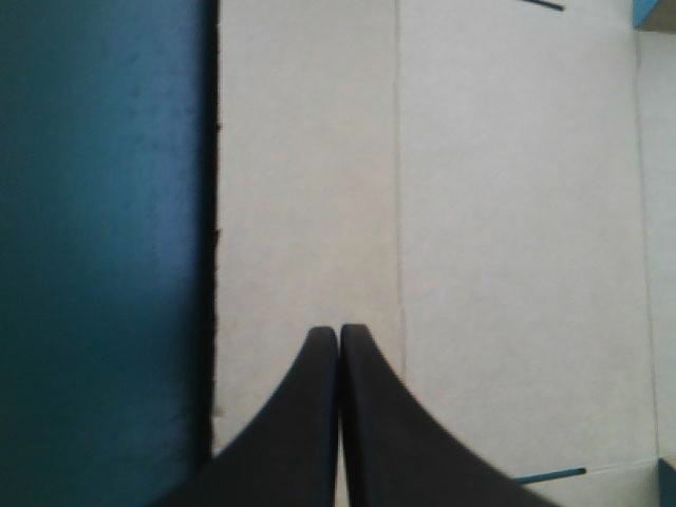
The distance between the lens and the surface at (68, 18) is 21.9cm.
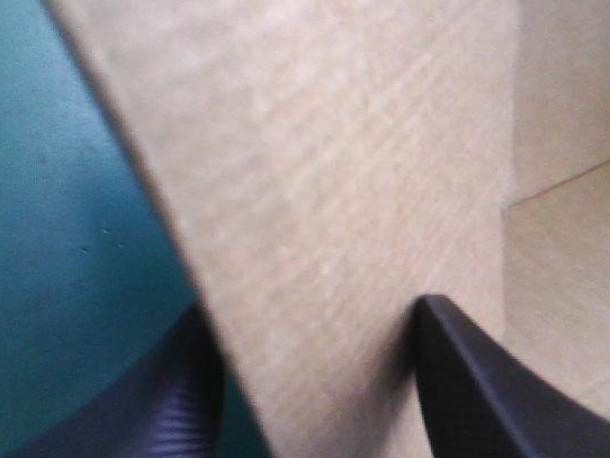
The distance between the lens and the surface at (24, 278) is 27.4cm.
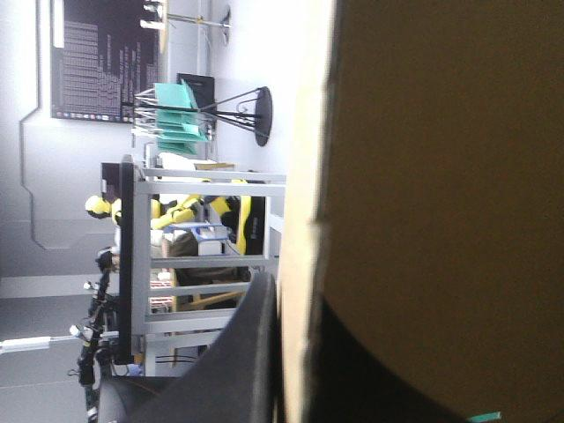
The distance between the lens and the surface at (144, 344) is 193.5cm.
